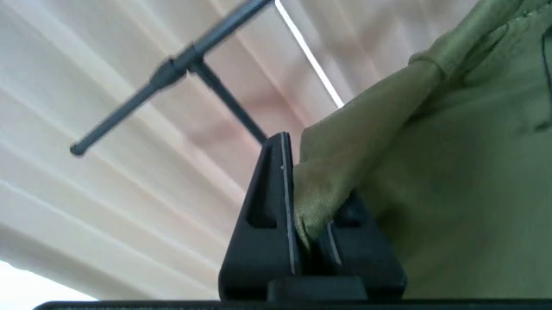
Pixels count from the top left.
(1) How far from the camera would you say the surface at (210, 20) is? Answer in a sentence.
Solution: From the lens, the surface at (210, 20) is about 54.3 cm away.
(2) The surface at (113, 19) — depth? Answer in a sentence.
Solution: The surface at (113, 19) appears at a camera distance of 52.9 cm.
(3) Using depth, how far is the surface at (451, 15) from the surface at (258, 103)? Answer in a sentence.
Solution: Measured point to point, the surface at (451, 15) and the surface at (258, 103) are 43.8 cm apart.
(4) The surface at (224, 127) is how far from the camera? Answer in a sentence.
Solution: From where the picture was taken, the surface at (224, 127) is about 67.4 cm away.
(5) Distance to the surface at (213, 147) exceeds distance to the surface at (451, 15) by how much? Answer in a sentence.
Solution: Compared with the surface at (451, 15), the surface at (213, 147) is farther from the lens by 16.1 cm.
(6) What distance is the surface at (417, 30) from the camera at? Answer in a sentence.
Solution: The surface at (417, 30) appears at a camera distance of 57.8 cm.
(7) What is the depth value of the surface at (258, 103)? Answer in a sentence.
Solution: The surface at (258, 103) sits 66.0 cm from the camera.
